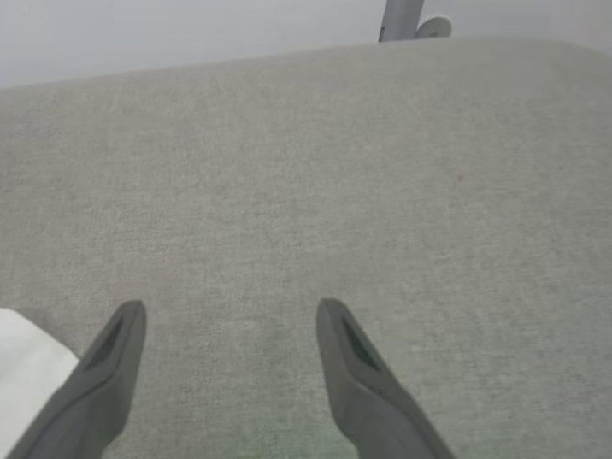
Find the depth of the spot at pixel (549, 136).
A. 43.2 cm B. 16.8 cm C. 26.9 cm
C.
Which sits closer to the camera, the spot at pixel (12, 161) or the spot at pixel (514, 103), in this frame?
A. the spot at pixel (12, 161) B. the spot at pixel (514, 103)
A.
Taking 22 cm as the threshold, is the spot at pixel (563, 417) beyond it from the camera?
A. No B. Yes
A.
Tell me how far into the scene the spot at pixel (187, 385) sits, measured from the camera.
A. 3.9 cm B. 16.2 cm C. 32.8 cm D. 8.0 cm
B.
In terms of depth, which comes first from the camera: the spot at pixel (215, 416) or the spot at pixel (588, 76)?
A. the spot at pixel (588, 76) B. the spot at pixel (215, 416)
B.
